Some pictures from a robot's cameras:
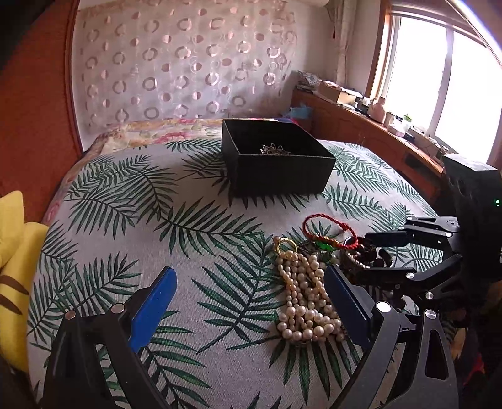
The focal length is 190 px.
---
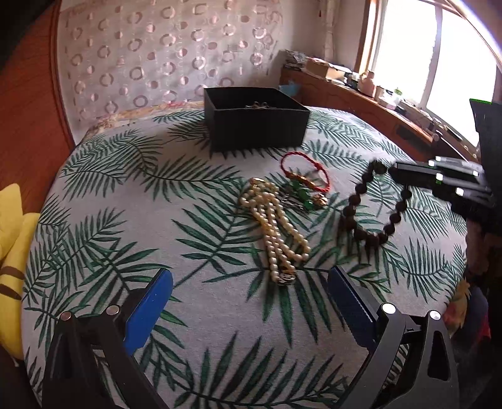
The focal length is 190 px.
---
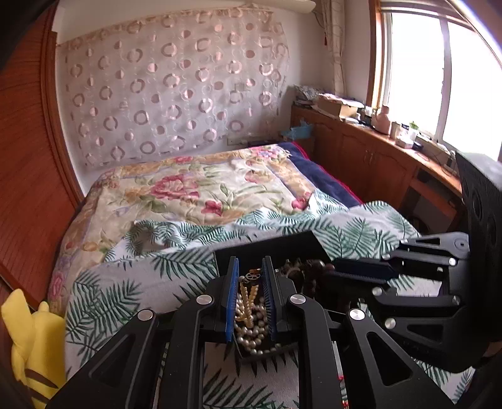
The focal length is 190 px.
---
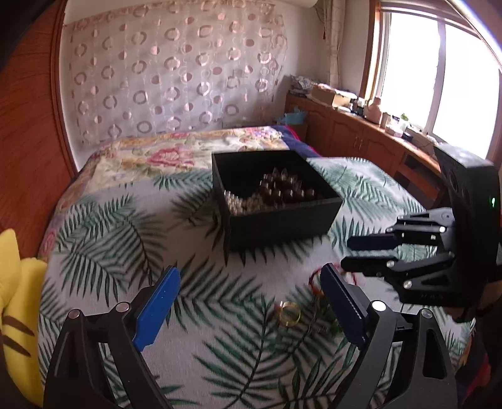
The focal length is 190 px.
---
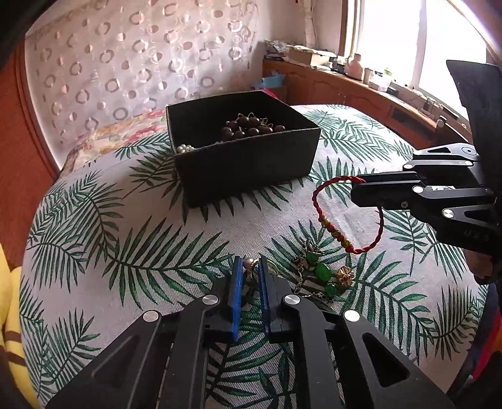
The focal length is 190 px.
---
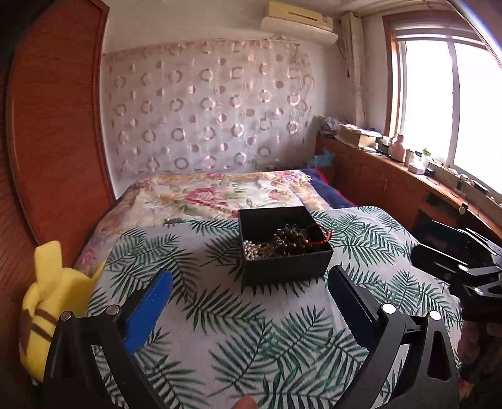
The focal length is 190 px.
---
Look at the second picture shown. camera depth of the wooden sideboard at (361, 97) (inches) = 43.3
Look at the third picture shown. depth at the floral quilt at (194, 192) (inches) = 36.1
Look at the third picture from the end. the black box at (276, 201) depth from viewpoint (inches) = 9.0
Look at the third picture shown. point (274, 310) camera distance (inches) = 3.0
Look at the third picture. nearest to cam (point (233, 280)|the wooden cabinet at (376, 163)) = point (233, 280)
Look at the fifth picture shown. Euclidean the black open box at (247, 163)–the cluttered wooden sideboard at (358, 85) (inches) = 55.3
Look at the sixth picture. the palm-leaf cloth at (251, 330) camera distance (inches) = 8.3
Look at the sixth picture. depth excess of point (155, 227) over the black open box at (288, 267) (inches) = 5.4
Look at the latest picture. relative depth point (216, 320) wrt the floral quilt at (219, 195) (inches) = -37.4
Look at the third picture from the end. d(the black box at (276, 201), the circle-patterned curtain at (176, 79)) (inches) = 74.7
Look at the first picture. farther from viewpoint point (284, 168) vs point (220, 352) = point (284, 168)
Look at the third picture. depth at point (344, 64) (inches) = 54.9
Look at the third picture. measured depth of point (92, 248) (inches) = 21.2
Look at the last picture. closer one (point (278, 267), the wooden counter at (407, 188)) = point (278, 267)
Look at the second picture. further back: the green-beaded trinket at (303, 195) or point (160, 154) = point (160, 154)
